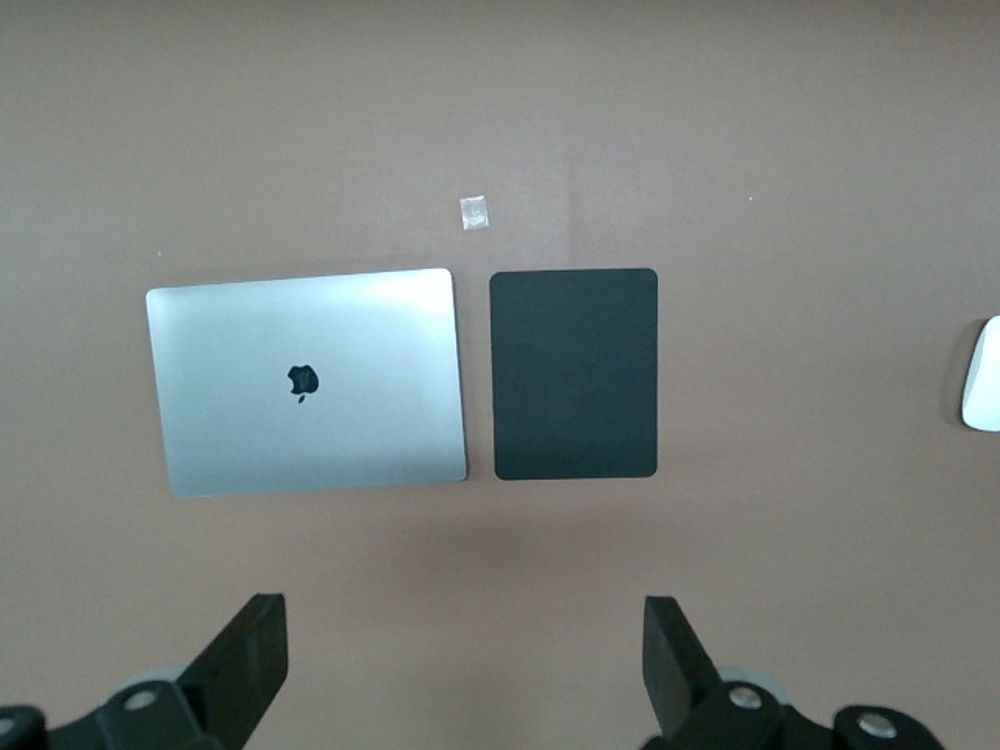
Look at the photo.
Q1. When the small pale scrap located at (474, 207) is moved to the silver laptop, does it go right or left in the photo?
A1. Left.

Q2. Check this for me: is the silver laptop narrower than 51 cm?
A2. Yes.

